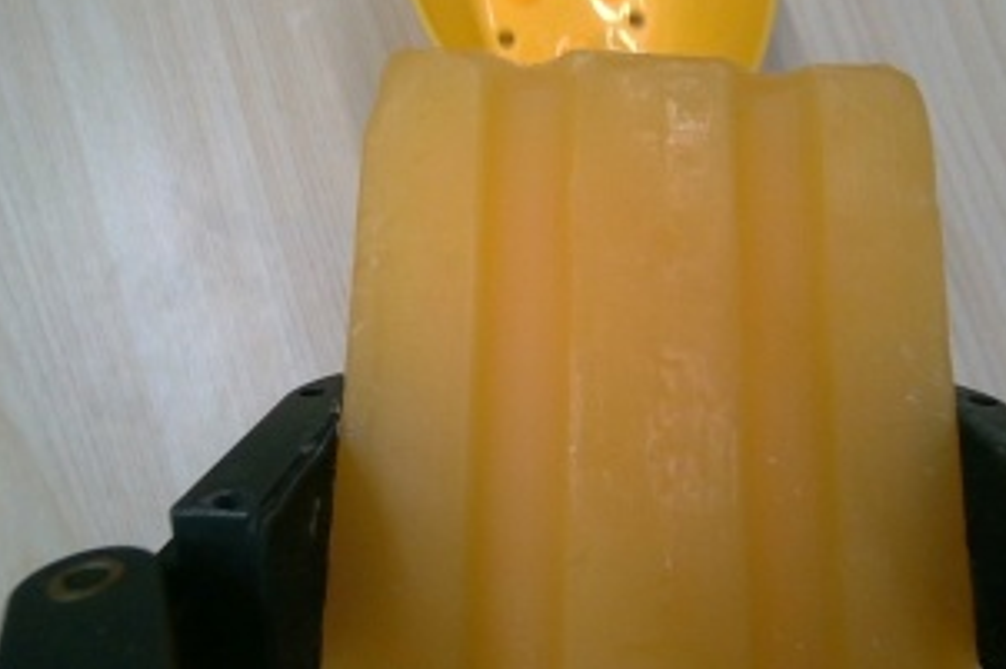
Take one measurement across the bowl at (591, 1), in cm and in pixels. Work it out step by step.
Physical size ≈ 9.3 cm
Edge pixels: (421, 13), (774, 13)
Size in the image = 774 − 421 = 353 px
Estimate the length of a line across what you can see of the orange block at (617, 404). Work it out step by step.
Physical size ≈ 6.7 cm
Edge pixels: (344, 404), (954, 404)
Size in the image = 954 − 344 = 610 px
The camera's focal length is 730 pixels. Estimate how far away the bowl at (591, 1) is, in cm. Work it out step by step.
Distance from the camera = focal length × physical size / size in the image = 730 × 9.3 / 353 = 19.2 cm
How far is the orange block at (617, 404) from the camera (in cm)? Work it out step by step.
Distance from the camera = focal length × physical size / size in the image = 730 × 6.7 / 610 = 8.0 cm
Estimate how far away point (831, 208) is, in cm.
8.2
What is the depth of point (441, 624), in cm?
7.4
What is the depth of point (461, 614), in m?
0.075
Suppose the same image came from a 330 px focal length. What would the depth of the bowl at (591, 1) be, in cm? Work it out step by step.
Distance from the camera = focal length × physical size / size in the image = 330 × 9.3 / 353 = 8.7 cm
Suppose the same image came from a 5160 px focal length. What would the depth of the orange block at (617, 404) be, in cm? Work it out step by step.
Distance from the camera = focal length × physical size / size in the image = 5160 × 6.7 / 610 = 56.7 cm
